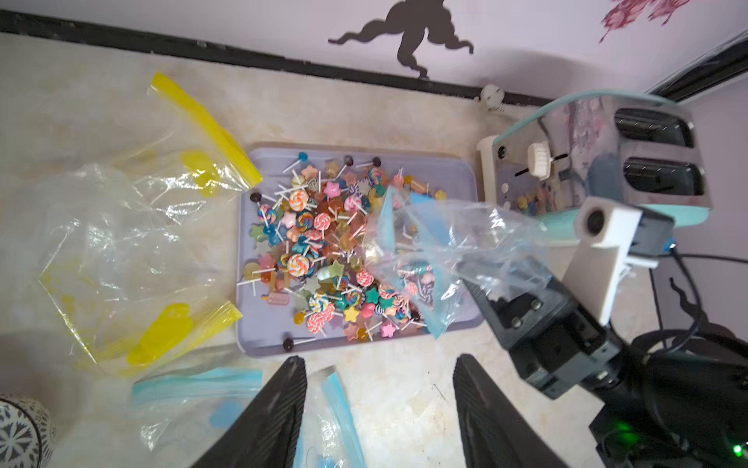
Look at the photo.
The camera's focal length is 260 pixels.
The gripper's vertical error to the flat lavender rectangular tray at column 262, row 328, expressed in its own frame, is 18.2 cm down.
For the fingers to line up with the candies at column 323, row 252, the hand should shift 6.9 cm left.
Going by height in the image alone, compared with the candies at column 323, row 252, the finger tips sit lower.
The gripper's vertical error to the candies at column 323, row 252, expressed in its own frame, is 9.9 cm down.
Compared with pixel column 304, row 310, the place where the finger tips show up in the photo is lower.
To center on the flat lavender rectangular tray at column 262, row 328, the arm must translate left.
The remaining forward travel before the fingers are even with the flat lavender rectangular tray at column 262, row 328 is 19.1 cm.
